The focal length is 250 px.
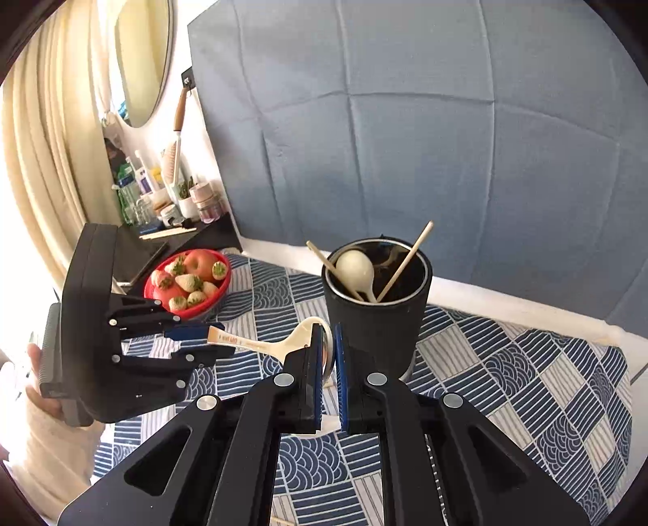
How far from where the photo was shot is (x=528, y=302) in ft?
1.077

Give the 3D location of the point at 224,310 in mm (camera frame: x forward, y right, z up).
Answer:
(431, -180, -77)

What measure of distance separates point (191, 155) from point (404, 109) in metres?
0.565

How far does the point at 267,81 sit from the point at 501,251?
482 millimetres

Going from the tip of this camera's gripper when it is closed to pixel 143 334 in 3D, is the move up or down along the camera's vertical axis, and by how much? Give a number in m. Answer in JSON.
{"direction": "down", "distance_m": 0.020}

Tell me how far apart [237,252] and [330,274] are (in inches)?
18.50

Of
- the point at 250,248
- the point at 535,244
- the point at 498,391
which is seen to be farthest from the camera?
the point at 250,248

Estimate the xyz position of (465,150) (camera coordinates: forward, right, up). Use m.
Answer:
(0.264, 0.189, 0.158)

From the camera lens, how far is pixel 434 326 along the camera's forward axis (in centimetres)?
34.5

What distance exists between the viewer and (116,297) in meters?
0.164

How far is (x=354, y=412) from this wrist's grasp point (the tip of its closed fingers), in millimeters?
63

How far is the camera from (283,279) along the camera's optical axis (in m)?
0.475

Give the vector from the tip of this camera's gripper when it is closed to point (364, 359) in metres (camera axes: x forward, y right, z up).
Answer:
(-0.035, 0.015, 0.000)

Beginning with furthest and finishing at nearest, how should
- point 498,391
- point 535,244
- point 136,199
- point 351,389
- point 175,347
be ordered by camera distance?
point 136,199 > point 175,347 > point 535,244 > point 498,391 > point 351,389

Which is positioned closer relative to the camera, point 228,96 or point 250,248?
point 228,96

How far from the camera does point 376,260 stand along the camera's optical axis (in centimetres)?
27.3

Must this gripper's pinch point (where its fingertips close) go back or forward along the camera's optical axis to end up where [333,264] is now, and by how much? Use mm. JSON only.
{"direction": "forward", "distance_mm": 128}

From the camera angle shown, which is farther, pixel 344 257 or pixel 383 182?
pixel 383 182

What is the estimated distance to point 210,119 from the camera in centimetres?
45.8

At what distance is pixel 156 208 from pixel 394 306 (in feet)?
2.570

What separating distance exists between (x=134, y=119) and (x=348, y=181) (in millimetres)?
835

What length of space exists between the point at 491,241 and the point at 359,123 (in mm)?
266

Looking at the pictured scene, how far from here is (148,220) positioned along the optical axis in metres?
0.686

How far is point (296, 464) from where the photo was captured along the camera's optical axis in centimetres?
22.0

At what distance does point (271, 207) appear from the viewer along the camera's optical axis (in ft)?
1.737

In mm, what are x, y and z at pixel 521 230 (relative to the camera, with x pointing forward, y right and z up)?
(277, 292, 58)

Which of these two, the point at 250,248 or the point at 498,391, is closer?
the point at 498,391
